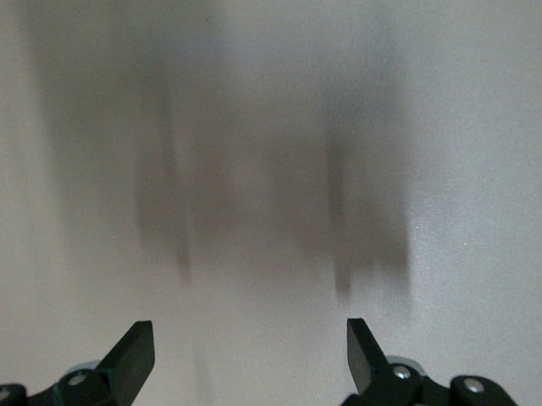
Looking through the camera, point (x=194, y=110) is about 18.3 centimetres away.
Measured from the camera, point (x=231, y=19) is 17.2 centimetres away.
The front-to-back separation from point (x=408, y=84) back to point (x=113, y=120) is 3.8 centimetres.
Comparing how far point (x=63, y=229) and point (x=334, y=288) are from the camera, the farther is point (x=63, y=229).
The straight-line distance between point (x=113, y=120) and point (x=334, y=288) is 16.2 centimetres.
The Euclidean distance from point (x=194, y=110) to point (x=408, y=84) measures 11.3 centimetres.
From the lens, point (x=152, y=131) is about 19.1 centimetres away.
